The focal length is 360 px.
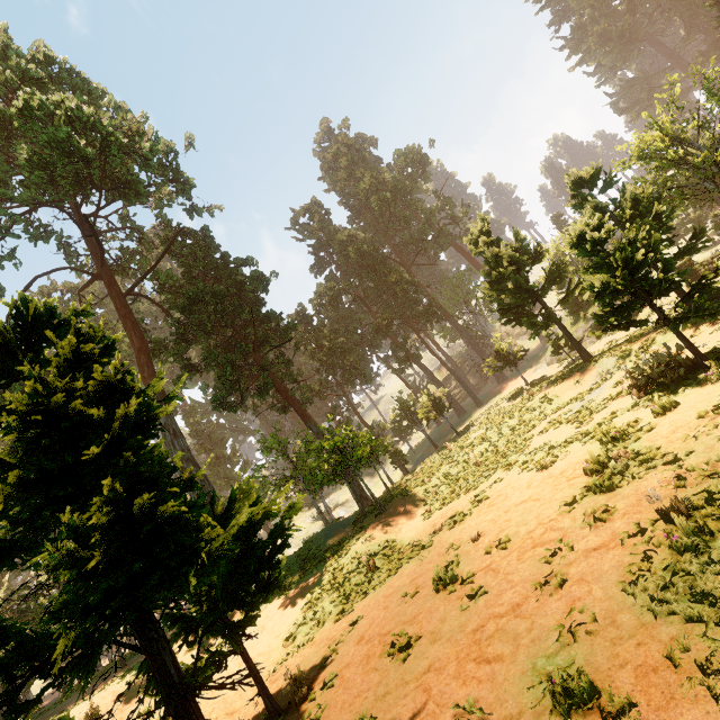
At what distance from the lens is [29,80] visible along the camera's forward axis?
2606 cm

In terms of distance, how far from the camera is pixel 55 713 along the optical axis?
57.3 feet

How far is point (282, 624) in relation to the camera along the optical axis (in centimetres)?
1374

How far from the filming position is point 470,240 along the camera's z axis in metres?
23.6

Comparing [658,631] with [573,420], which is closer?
[658,631]

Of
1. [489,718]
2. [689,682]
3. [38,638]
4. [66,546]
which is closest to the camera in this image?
[66,546]

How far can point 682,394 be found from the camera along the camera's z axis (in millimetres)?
10641

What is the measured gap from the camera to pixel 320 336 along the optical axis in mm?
43188

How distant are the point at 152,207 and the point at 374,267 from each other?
972 inches

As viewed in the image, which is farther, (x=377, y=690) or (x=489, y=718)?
(x=377, y=690)

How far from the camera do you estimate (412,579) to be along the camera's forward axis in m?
10.8

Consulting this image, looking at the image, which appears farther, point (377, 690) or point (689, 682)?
point (377, 690)

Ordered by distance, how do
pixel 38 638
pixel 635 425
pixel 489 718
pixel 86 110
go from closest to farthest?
pixel 38 638 < pixel 489 718 < pixel 635 425 < pixel 86 110

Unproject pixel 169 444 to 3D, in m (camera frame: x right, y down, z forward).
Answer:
(-12.48, 5.56, 23.56)

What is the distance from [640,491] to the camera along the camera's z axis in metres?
7.55

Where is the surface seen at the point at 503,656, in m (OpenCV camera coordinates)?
(2.30, 4.75, 5.77)

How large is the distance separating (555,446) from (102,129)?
102 ft

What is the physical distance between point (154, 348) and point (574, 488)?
1242 inches

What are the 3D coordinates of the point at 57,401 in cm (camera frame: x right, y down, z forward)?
(-305, 42, 364)

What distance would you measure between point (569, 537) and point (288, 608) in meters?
12.0

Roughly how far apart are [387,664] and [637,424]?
31.0 feet

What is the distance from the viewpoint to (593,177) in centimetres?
1758

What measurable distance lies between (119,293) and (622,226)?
33.3m
